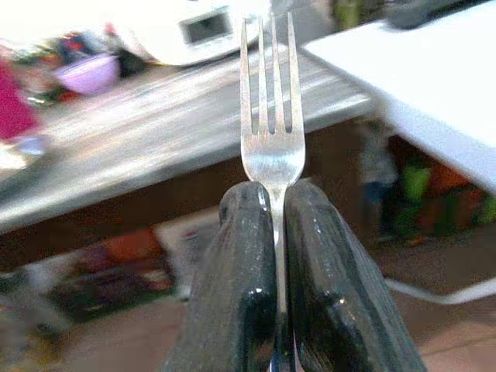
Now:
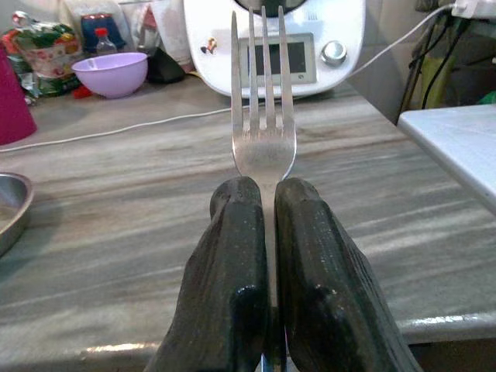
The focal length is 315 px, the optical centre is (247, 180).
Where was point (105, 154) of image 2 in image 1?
[97, 121]
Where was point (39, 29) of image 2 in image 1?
[27, 55]
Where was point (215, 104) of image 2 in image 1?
[172, 76]
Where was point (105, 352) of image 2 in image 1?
[116, 180]
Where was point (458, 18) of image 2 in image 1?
out of view
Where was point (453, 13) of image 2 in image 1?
out of view
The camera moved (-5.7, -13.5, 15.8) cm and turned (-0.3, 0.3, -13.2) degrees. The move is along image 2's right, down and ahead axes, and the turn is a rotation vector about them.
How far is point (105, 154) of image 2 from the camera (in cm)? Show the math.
Same point in image 1: (97, 121)
Lens distortion: small
With the camera's turn undone = (97, 121) rotated by (0.3, -0.3, 13.2) degrees = (113, 86)
Parallax in y = 86 - 154 = -68 px
Pixels from centre = 86 - 180 = -94 px
Depth = (focal length * move down - pixels from centre * move ahead) / parallax = (315 * (-13.5) - (-94) * 15.8) / (-68) = (-4252.5 - (-1485.2)) / (-68) = -2767.3 / (-68) = 40.7 cm
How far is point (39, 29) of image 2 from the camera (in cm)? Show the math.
Same point in image 1: (27, 55)
Lens distortion: small
With the camera's turn undone = (27, 55) rotated by (0.3, -0.3, 13.2) degrees = (59, 5)
Parallax in y = 5 - 29 = -24 px
Pixels from centre = 5 - 180 = -175 px
Depth = (focal length * move down - pixels from centre * move ahead) / parallax = (315 * (-13.5) - (-175) * 15.8) / (-24) = (-4252.5 - (-2765)) / (-24) = -1487.5 / (-24) = 62.0 cm
